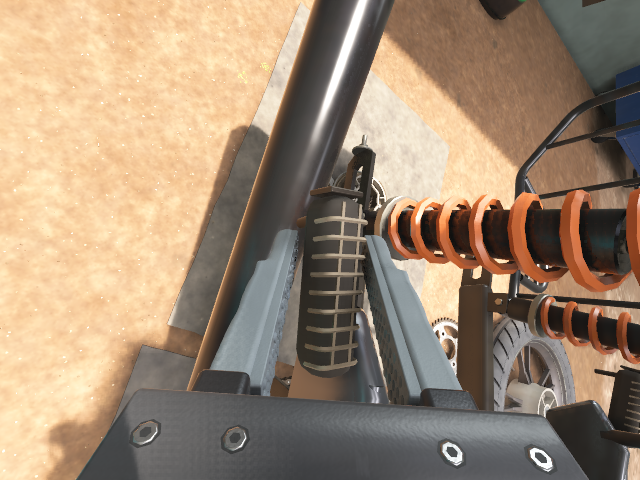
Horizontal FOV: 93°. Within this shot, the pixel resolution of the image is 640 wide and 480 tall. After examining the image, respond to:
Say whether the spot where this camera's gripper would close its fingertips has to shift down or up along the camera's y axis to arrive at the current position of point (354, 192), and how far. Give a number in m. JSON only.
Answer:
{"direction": "up", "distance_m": 0.026}

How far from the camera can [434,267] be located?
90.0cm

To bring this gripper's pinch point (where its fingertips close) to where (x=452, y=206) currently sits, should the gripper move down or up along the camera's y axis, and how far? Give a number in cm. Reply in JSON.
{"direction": "up", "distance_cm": 2.6}

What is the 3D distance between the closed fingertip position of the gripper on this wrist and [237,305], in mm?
168

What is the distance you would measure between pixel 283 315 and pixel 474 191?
112.1cm

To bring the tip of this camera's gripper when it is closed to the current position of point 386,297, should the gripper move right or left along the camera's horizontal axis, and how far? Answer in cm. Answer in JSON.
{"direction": "right", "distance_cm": 1.9}

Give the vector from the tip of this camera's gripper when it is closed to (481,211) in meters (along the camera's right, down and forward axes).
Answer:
(0.091, -0.020, 0.012)

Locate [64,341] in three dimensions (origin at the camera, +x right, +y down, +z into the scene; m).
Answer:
(-0.369, 0.146, 0.435)

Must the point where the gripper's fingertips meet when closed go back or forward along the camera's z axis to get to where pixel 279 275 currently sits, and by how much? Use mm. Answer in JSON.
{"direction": "back", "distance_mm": 48}

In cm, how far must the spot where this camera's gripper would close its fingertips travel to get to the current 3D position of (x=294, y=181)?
15.7

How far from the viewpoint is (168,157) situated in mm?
535

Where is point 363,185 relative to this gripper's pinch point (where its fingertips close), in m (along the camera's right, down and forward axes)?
(0.043, -0.065, 0.171)

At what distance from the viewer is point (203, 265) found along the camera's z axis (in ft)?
1.779

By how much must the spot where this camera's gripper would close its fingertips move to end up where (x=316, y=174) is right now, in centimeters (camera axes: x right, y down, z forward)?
(-0.9, -7.3, 15.0)

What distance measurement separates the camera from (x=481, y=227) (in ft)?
0.589

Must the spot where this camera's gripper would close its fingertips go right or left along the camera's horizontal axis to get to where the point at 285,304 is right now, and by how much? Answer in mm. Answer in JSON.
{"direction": "left", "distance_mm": 19}

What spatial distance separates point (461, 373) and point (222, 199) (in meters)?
0.489

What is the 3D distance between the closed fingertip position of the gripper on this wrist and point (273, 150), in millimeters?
187

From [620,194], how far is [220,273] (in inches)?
105.55

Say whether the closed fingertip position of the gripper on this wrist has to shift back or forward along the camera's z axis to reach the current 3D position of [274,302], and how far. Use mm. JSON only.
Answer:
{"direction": "back", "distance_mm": 64}
